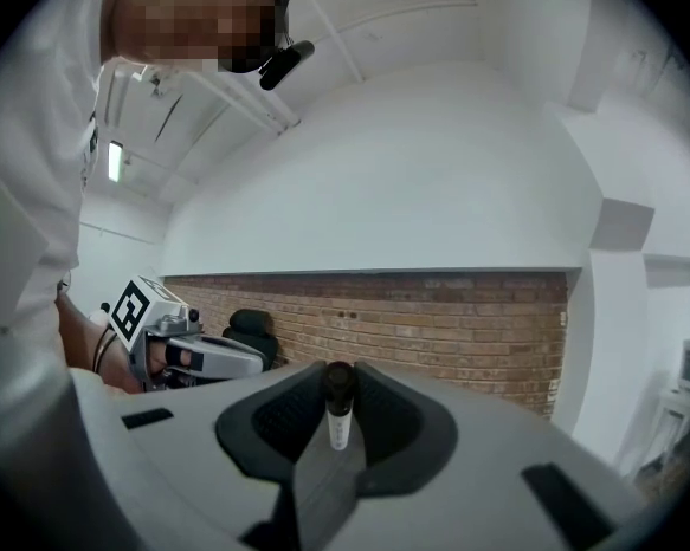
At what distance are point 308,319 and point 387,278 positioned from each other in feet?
1.766

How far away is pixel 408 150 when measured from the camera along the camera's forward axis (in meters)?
0.804

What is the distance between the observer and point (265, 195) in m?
1.264

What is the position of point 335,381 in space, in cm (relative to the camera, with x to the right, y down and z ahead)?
(-0.5, 6.3, 9.6)

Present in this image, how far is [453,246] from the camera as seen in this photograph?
658mm

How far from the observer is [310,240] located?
975 millimetres

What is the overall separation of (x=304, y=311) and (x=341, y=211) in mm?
636

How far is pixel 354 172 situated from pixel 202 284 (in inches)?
83.15

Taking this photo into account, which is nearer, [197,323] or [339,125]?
[197,323]

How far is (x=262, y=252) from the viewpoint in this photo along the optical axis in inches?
45.37

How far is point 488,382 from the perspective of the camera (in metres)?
0.605

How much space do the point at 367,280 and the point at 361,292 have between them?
0.070m

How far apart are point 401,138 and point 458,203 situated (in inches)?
20.07

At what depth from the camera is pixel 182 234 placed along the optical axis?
7.298 ft

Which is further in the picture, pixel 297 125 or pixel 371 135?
pixel 297 125

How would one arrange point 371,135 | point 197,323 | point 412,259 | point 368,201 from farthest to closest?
1. point 371,135
2. point 368,201
3. point 412,259
4. point 197,323

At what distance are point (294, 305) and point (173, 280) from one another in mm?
3160

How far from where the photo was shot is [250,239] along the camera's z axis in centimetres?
124.9

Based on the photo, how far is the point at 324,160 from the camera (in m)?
1.051

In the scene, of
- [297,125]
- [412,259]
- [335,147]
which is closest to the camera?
[412,259]

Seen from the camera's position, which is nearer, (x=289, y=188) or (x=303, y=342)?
(x=303, y=342)

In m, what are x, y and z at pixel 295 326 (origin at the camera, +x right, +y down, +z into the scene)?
(-0.318, 0.332, 1.098)

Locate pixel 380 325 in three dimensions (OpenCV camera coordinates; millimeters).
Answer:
(179, 252, 870)
